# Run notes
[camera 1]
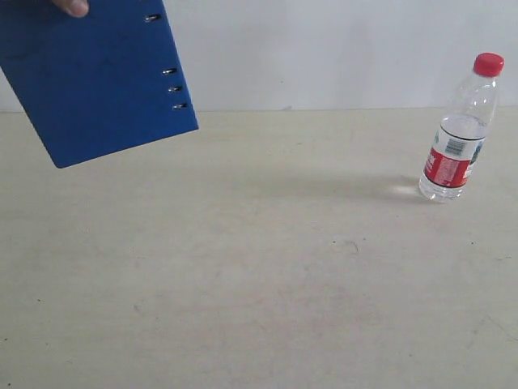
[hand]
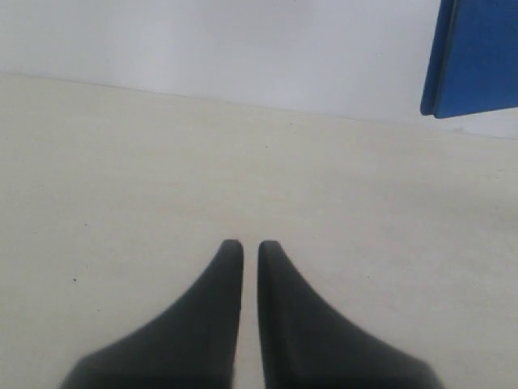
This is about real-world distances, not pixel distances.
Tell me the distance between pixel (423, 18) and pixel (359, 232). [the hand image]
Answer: About 36.7 centimeters.
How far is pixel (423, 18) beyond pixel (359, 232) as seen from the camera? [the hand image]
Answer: About 16.6 centimeters.
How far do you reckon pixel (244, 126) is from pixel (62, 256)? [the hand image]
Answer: About 34.4 centimeters.
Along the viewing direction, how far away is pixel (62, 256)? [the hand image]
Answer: About 35.8 centimeters.
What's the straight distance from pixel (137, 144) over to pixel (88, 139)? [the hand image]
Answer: About 6.3 centimeters.
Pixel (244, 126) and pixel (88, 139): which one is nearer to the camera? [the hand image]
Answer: Pixel (88, 139).
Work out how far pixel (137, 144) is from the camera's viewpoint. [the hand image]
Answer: About 53.9 centimeters.
